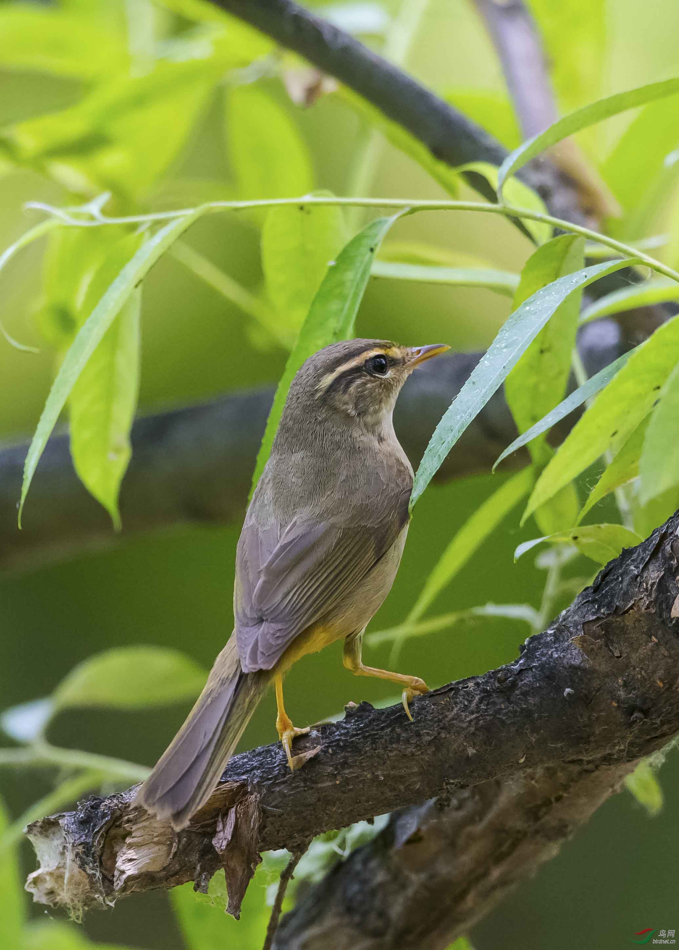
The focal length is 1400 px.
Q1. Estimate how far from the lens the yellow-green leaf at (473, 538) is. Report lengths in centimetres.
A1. 30.5cm.

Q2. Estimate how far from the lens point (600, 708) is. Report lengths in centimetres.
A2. 25.7cm.

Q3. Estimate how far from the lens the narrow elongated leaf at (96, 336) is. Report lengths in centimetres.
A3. 25.8cm.

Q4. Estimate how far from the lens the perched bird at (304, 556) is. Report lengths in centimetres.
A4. 29.9cm.

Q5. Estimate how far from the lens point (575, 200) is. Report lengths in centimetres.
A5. 39.1cm.

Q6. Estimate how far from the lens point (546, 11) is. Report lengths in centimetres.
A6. 42.6cm.

